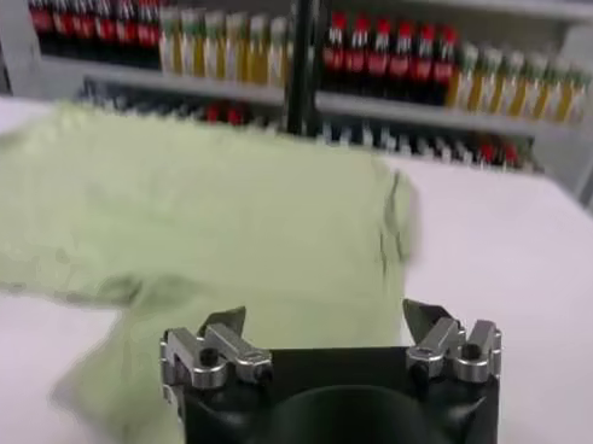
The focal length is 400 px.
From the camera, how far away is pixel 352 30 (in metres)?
1.192

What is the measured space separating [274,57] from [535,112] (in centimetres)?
86.6

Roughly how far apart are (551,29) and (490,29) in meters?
0.180

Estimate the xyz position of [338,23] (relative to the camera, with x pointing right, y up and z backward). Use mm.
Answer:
(128, 594, -1196)

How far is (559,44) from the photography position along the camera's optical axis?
119.1 centimetres

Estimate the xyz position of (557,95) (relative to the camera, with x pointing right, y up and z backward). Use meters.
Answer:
(0.835, 0.404, -1.235)

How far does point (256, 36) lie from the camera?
1260 mm

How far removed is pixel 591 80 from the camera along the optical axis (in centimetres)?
120.7

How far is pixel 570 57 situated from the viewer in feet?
3.930

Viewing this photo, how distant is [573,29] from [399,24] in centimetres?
52.8

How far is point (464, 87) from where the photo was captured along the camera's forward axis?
1.232 meters

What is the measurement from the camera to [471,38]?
4.023ft

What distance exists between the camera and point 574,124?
1283mm

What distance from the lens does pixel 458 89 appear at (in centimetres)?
123.3

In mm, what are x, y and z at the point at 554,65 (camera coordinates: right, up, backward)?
(799, 483, -1193)
